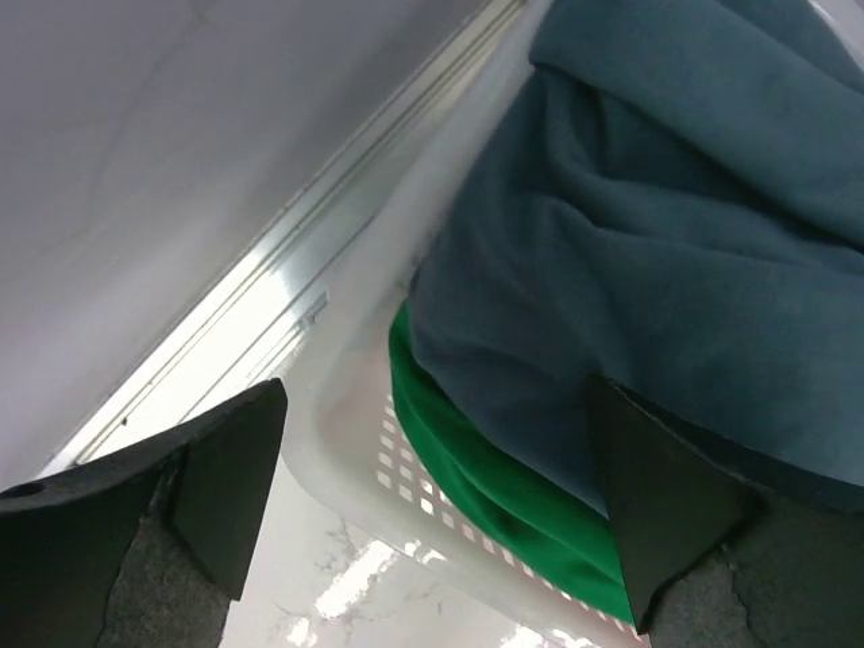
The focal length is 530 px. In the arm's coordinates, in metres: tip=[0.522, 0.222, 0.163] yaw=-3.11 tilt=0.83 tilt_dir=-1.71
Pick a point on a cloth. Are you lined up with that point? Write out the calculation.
Cloth: pixel (652, 230)
Going straight down, the gripper lands at: (420, 378)
Offset right in the picture: about 0.060 m
Offset up in the picture: about 0.046 m
Picture right, in the arm's axes = (cos(yaw), sin(yaw)) = (cos(-3.11), sin(-3.11)) = (-1.000, -0.032)
Picture up, in the arm's axes = (-sin(yaw), cos(yaw)) = (0.032, -1.000)
Move = offset right * picture right + offset up * picture up = 0.060 * (-1.000, -0.032) + 0.046 * (0.032, -1.000) = (-0.059, -0.048) m
Goal = tip + move = (0.522, 0.222) + (-0.059, -0.048) = (0.463, 0.174) m
Distance to move = sqrt((-0.059)^2 + (-0.048)^2) = 0.076 m
Lined up (within 0.02 m)? 0.076 >= 0.02, so no
